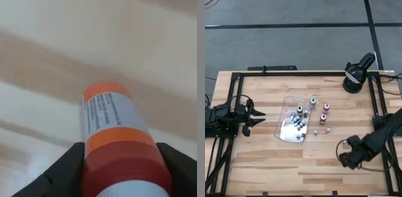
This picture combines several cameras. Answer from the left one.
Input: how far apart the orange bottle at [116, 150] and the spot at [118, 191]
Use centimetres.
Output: 1.5
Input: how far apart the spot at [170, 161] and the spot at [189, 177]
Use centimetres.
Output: 1.3
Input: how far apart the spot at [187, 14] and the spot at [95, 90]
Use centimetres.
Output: 9.2
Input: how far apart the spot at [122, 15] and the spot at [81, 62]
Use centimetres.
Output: 4.6
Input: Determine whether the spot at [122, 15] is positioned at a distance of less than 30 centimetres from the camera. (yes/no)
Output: yes
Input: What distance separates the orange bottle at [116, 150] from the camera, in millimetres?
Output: 82
